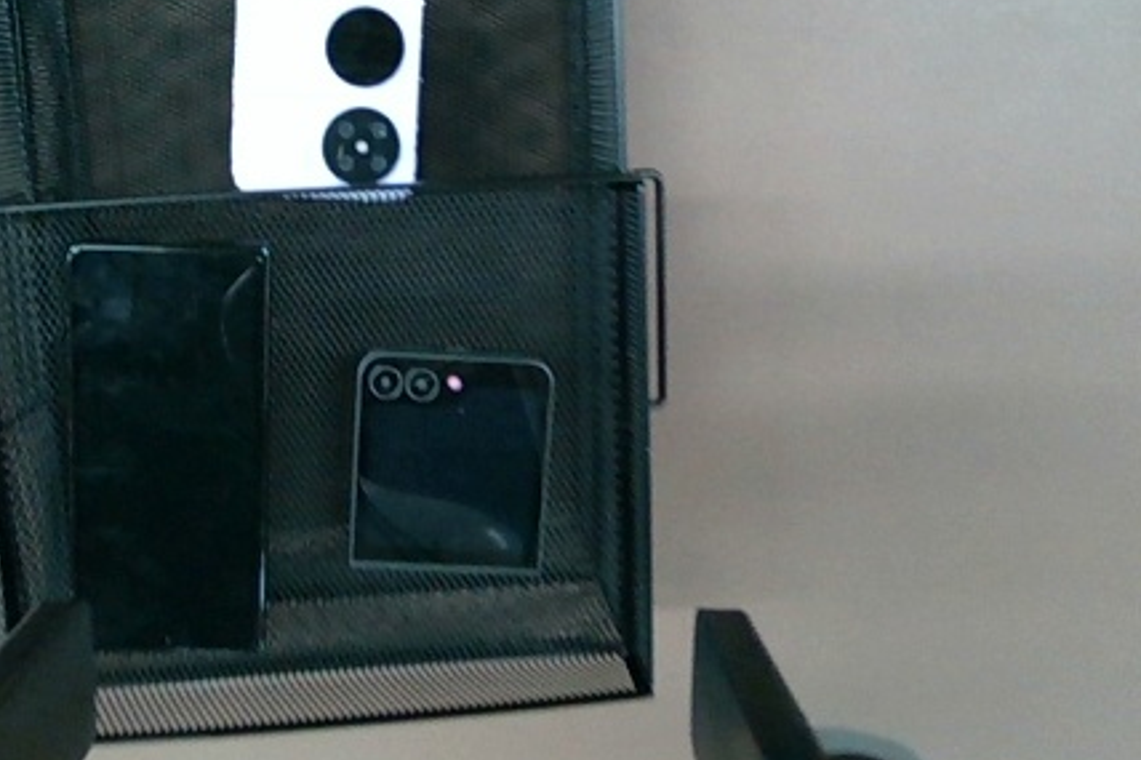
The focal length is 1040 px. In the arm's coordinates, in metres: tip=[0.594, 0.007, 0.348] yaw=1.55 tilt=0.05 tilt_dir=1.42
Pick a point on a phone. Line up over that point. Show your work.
Phone: at (171, 321)
Where the gripper would land: (405, 354)
Gap right in the picture ≈ -0.082 m
Gap up in the picture ≈ 0.014 m
Picture right, in the arm's axes = (cos(yaw), sin(yaw)) = (cos(1.55), sin(1.55)) = (0.021, 1.000)
Picture up, in the arm's axes = (-sin(yaw), cos(yaw)) = (-1.000, 0.021)
Move = gap right × picture right + gap up × picture up = -0.082 × (0.021, 1.000) + 0.014 × (-1.000, 0.021) = (-0.016, -0.082) m
Goal = tip + move = (0.594, 0.007) + (-0.016, -0.082) = (0.578, -0.075) m
Length of the move = √((-0.016)² + (-0.082)²) = 0.084 m
Lined up before the move (within 0.02 m)? 0.084 ≥ 0.02, so no
